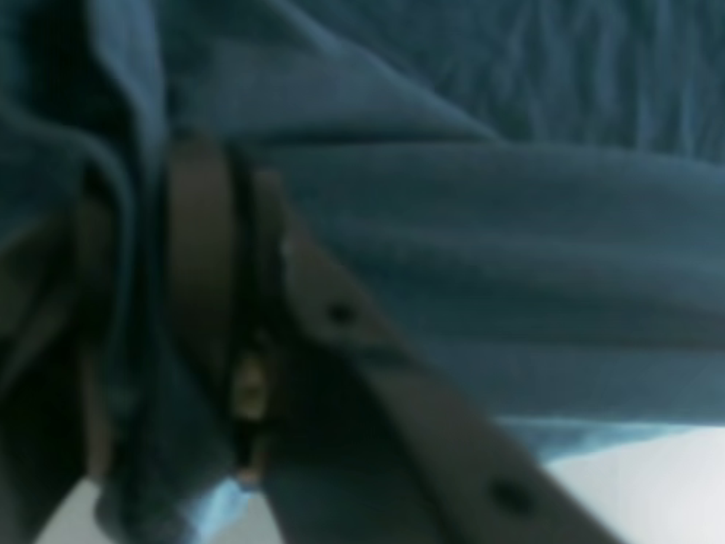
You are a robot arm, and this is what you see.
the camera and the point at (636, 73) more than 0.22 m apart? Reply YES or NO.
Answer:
YES
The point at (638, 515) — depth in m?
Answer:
0.331
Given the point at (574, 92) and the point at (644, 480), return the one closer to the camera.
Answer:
point at (574, 92)
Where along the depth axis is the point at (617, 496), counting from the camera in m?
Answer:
0.326
